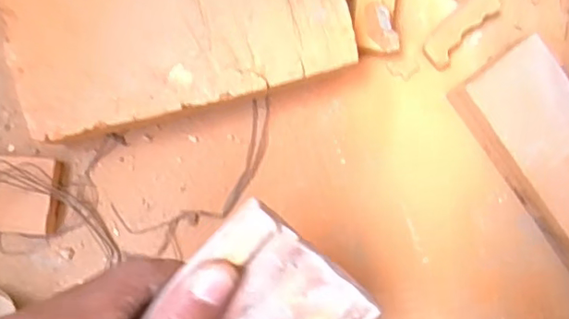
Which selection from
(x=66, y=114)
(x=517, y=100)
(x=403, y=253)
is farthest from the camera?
(x=403, y=253)

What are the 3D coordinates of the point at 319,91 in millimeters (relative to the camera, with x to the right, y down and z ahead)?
(23, -45, 379)

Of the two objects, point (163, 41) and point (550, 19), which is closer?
point (163, 41)

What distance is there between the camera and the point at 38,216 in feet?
1.143

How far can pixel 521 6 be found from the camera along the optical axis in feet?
1.302

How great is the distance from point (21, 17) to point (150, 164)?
11.2 centimetres

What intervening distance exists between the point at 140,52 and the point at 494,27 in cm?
24.3

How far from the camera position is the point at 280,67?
330mm

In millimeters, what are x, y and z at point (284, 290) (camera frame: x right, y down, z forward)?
(0, 49, 212)

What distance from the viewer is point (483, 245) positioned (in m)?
0.394

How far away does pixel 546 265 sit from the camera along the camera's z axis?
0.396m

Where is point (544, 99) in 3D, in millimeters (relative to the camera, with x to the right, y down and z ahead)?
(166, -39, 355)

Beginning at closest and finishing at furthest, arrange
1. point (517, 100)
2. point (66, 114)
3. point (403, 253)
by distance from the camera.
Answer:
point (66, 114) → point (517, 100) → point (403, 253)

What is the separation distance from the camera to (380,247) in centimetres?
38.7

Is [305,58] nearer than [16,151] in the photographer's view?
Yes

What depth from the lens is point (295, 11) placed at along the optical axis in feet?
1.086

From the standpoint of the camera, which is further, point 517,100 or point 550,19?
point 550,19

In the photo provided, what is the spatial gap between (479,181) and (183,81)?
0.698 feet

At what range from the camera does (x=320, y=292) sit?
21.2 cm

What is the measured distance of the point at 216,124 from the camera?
0.375 m

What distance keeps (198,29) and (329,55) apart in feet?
0.250

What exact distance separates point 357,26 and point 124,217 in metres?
0.194

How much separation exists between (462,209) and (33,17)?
0.293 metres
